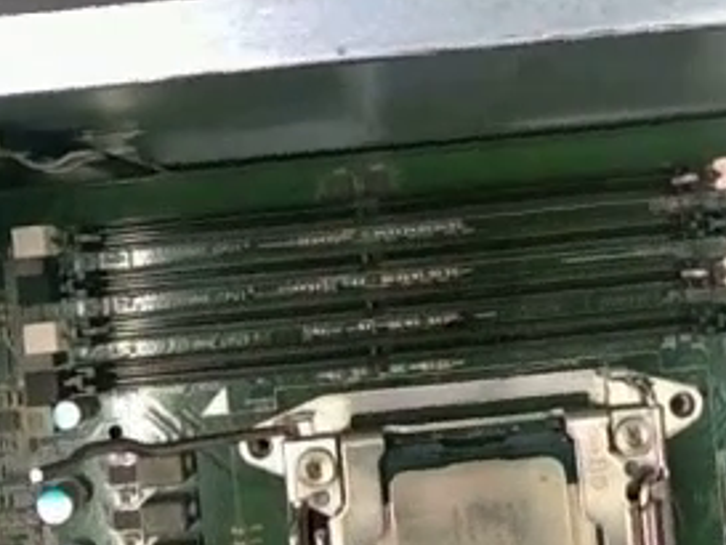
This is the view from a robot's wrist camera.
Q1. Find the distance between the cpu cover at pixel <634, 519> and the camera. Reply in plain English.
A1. The distance between the lens and the cpu cover at pixel <634, 519> is 22.9 cm.

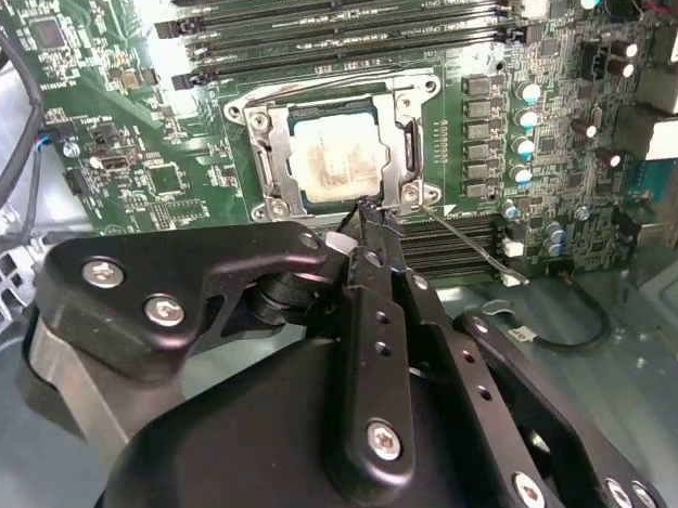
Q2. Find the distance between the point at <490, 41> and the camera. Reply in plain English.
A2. The distance between the lens and the point at <490, 41> is 18.9 cm.

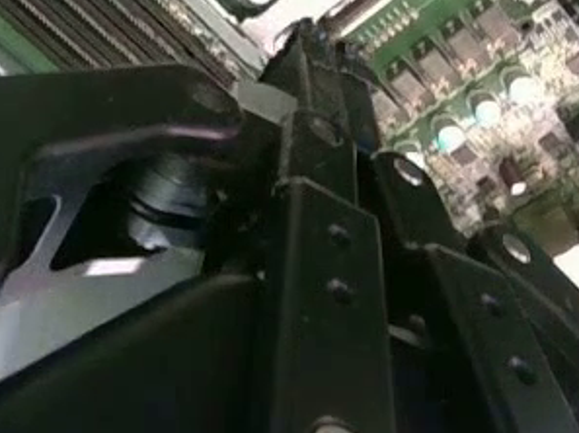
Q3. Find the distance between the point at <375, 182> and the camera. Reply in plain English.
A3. The distance between the lens and the point at <375, 182> is 12.0 cm.

